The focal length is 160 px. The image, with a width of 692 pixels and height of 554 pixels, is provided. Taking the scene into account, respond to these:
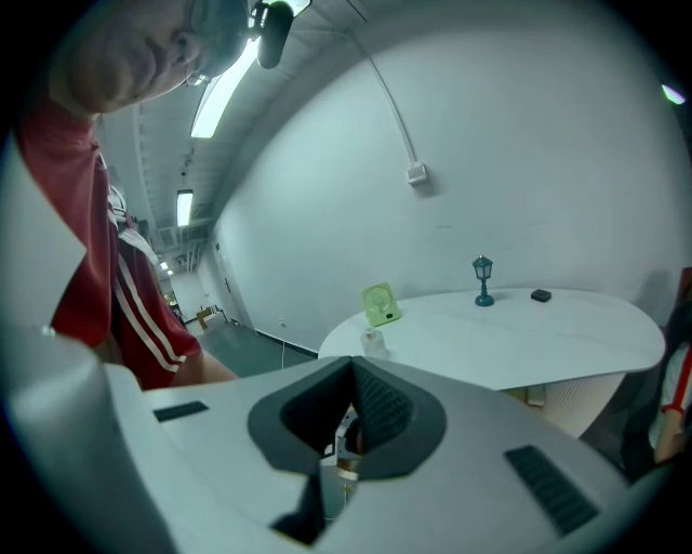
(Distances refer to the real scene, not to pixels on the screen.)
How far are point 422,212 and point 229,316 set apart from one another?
5.115 meters

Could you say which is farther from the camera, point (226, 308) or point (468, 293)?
point (226, 308)

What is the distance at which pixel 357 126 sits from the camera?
729 millimetres

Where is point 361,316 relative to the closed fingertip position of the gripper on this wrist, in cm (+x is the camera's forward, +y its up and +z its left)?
(67.3, -15.3, -7.0)

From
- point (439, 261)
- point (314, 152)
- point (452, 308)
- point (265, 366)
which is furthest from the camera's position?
point (265, 366)

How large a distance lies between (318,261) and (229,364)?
2345mm

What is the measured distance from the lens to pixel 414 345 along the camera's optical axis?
1.575 ft

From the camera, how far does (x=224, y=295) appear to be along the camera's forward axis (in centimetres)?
351.5

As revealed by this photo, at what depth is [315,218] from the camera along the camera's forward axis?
109.7 centimetres

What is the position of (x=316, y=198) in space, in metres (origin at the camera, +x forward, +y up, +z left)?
(1.042, 0.518, 0.222)

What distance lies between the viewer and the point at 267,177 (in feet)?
4.195

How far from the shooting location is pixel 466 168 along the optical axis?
0.546 meters

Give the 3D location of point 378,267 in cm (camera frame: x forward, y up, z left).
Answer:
(94.4, 3.9, -17.7)

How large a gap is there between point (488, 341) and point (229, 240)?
119.76 inches

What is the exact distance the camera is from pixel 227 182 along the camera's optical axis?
182.5 cm

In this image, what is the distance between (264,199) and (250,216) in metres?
0.401

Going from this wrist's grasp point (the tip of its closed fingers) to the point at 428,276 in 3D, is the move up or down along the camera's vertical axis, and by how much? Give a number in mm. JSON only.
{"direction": "up", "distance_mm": 42}

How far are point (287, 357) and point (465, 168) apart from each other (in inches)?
96.13

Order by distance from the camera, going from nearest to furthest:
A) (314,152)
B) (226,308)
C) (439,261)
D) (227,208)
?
(439,261)
(314,152)
(227,208)
(226,308)

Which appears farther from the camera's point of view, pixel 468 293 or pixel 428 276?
pixel 428 276

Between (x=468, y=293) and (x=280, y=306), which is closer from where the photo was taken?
(x=468, y=293)

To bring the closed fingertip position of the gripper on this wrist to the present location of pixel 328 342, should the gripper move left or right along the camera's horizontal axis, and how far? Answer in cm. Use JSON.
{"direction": "left", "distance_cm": 7.8}

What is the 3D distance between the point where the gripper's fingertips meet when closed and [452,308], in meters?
0.677

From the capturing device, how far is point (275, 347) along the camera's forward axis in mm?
2216

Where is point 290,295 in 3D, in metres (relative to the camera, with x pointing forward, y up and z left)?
(1.584, -0.218, 0.591)

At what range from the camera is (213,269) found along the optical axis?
11.606ft

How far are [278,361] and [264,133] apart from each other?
8.482 ft
